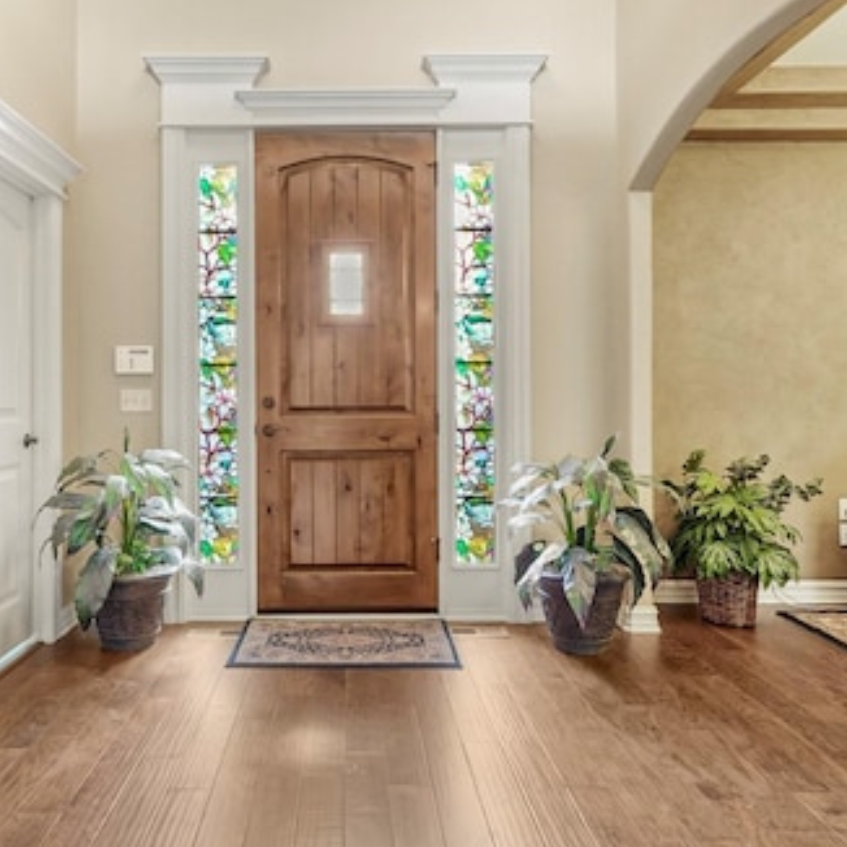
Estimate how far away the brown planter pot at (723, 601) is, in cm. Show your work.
Opposite edges: (696, 601), (758, 601)
Physical size ≈ 28.5 cm
Size in the image = 758 - 696 = 62 px
Focal length ≈ 800 px
Depth = focal length · physical size / size in the image = 800 · 28.5 / 62 = 367.7 cm
